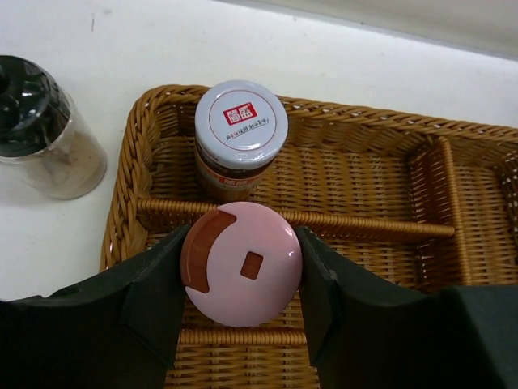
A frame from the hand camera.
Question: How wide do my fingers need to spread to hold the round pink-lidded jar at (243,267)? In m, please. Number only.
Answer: 0.045

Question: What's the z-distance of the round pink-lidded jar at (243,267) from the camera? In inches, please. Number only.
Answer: 4.5

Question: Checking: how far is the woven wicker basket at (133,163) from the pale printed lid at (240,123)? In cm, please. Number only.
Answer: 8.5

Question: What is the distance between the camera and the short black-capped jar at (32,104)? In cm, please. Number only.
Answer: 17.9

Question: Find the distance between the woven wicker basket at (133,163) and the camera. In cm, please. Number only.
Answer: 22.8

